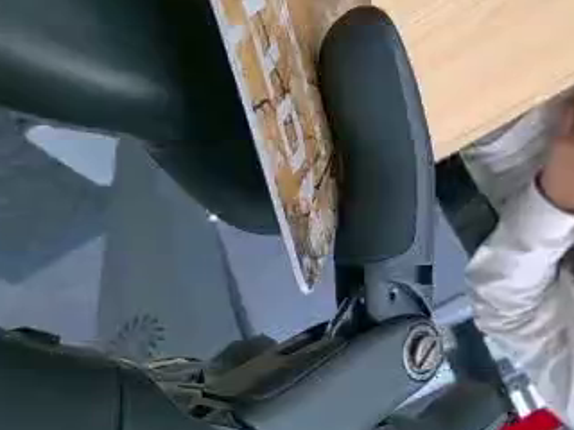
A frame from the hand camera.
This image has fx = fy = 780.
Query: Range to pixel (67, 190)?
A. 1.17 m
B. 1.75 m
Result: B.
Query: Compare the depth of pixel (189, 221) and pixel (54, 300). Which is farther?
A. pixel (189, 221)
B. pixel (54, 300)
Result: B.
Query: How far from the camera would you say pixel (26, 135) is?
A. 3.16 m
B. 1.55 m
C. 0.76 m
Result: B.
Query: Calculate the distance from pixel (56, 285) to pixel (189, 221).
A. 1.43 m
B. 0.81 m
Result: B.
Query: How much distance separates the camera from pixel (29, 303)?
A. 3.57 m
B. 5.98 m
C. 2.13 m
D. 1.27 m
Result: C.
